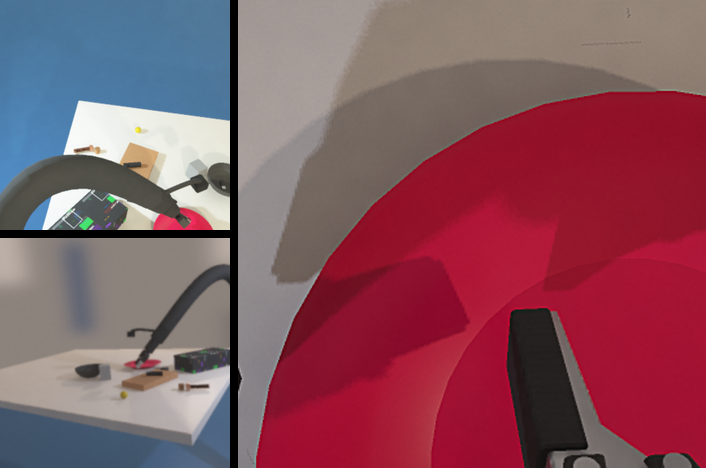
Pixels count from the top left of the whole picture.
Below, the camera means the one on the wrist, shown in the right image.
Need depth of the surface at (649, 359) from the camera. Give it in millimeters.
158 mm
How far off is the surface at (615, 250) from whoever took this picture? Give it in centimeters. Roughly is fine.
16 cm
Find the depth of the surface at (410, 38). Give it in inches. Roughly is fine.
7 in
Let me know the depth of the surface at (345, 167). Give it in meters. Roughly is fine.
0.16 m
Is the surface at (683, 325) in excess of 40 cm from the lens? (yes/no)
no
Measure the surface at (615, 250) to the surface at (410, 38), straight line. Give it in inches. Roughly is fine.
3 in
